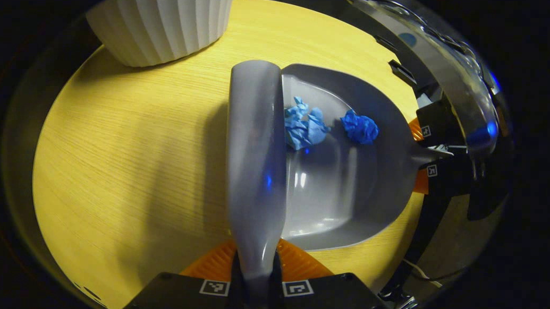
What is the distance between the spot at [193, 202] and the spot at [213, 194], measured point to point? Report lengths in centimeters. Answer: 2.2 centimetres
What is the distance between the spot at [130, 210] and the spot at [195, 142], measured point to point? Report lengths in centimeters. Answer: 11.6 centimetres
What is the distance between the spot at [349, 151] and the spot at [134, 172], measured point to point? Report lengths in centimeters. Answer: 24.5 centimetres
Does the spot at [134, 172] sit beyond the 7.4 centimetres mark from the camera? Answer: Yes
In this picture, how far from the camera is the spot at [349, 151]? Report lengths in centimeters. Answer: 18.8 centimetres
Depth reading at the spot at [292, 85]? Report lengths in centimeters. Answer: 17.9 centimetres
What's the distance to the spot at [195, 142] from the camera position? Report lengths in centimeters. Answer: 15.8 centimetres
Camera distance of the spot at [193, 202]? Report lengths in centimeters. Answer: 14.6 centimetres
